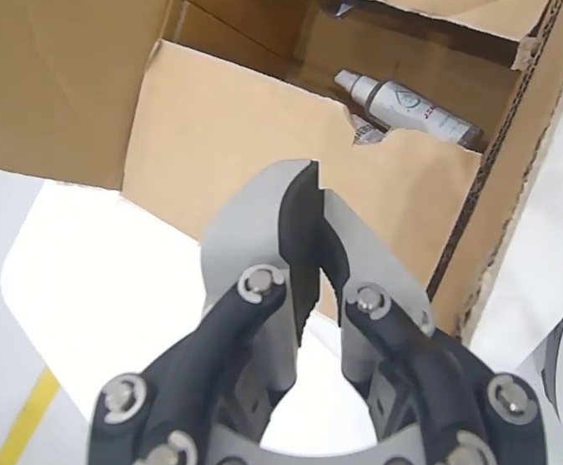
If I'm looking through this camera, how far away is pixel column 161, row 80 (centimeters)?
In this image, the depth of pixel column 161, row 80 is roughly 28.6 centimeters.
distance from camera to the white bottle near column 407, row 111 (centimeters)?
From the viewpoint of this photo, the white bottle near column 407, row 111 is 34.0 centimeters away.
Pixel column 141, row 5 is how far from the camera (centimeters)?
The camera sees pixel column 141, row 5 at a depth of 26.7 centimeters.
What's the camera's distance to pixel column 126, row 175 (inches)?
The estimated depth of pixel column 126, row 175 from the camera is 12.4 inches.
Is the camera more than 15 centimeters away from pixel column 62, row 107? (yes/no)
yes
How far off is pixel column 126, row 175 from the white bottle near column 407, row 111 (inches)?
Measured point to point, the white bottle near column 407, row 111 and pixel column 126, row 175 are 9.5 inches apart.
